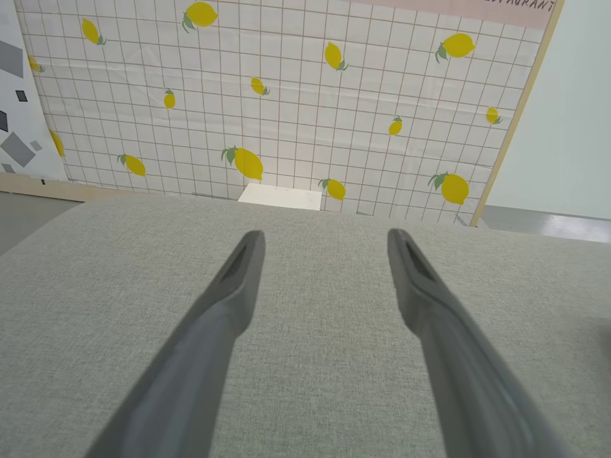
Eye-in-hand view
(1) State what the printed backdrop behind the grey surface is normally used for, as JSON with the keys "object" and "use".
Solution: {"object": "printed backdrop", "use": "decorating or covering the background of a scene"}
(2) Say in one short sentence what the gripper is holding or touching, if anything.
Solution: The gripper is open and isn't holding anything.
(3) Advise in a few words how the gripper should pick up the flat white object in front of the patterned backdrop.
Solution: Grip gently by opposite edges.
(4) Using depth, how far is the lemon-print grid backdrop @ (289, 95) from point (446, 257) in m? Tell me briefly.
Solution: Straight-line distance, the lemon-print grid backdrop @ (289, 95) to point (446, 257): 0.591m.
